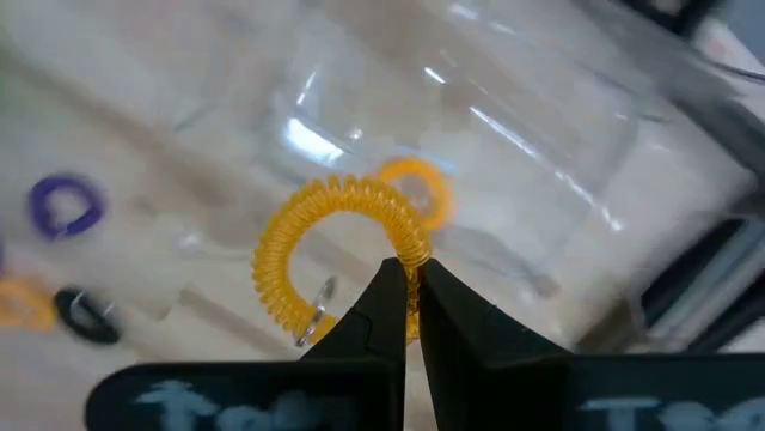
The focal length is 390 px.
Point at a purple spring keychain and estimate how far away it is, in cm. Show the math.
Position in the image: (60, 181)
Edge pixels: (46, 178), (82, 231)
Apparent span = √((82 − 46)² + (231 − 178)²) = 64 px
Actual span ≈ 4.4 cm
Depth = focal length × actual span ÷ apparent span = 390 × 4.4 ÷ 64 = 26.8 cm
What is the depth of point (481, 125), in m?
0.258
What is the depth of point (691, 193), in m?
0.269
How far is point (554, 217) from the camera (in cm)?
27.9
